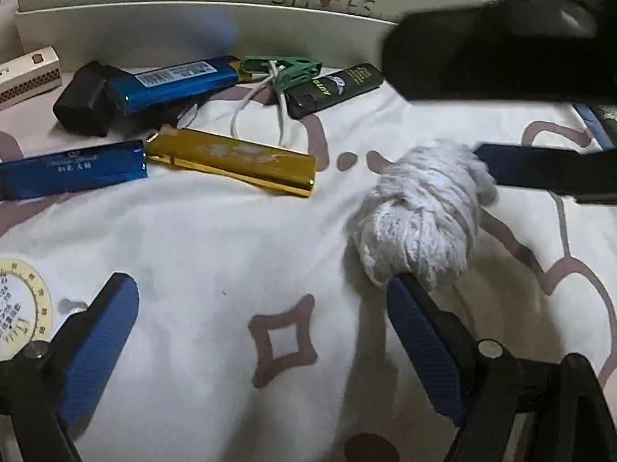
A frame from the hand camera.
A curtain drawn sideways across the camera's view hides the blue lighter seen at 81,169 sooner than the gold lighter seen at 267,166. Was it drawn from the right or left?
left
In pixel coordinates with the origin at the top-left and y increasing downward, which has the larger y value: the gold lighter seen at 267,166 or the green clip seen at 298,69?
the gold lighter
If this image loads line by line from the bottom up, which of the green clip seen at 298,69 or the blue lighter seen at 81,169 appears on screen first?
the blue lighter
Suppose a toss meant for the blue lighter seen at 81,169 hit the gold lighter seen at 267,166 instead. Did it go wide to the right or left of the target, as seen by the camera?
right
If the image were mirrored left to right before planning, on which side, left or right, would the small cream box seen at 31,75 appear?
right
